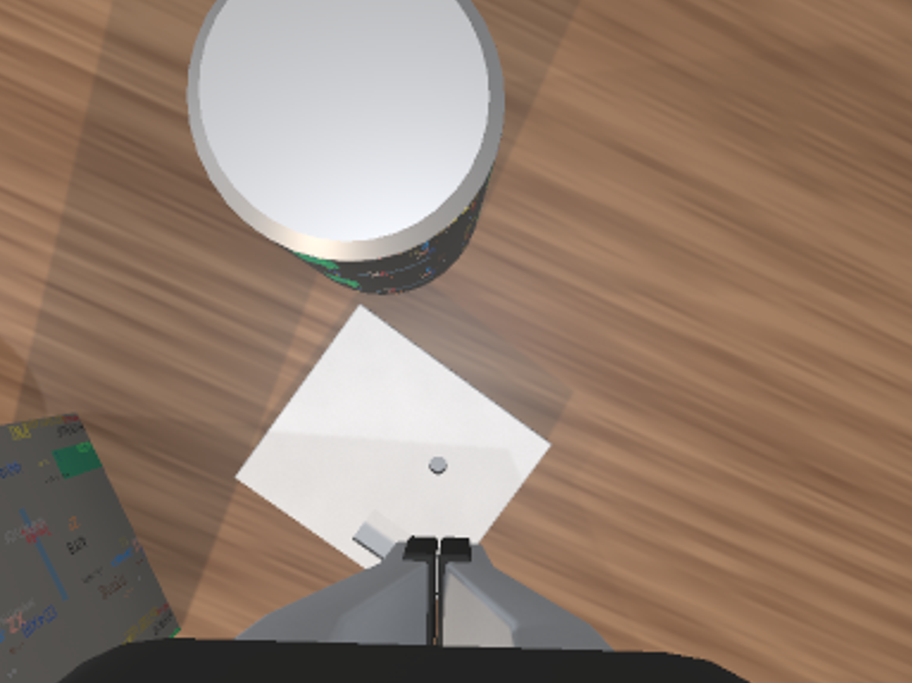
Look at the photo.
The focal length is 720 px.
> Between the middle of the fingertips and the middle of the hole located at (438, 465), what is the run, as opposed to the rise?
0.5 inches
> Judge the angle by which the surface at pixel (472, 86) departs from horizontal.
0 degrees
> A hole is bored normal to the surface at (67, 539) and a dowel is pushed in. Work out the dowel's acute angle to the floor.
0 degrees
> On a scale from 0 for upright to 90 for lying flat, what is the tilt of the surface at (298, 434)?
90 degrees
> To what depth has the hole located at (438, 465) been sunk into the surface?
0.3 inches
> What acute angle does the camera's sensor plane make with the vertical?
88 degrees
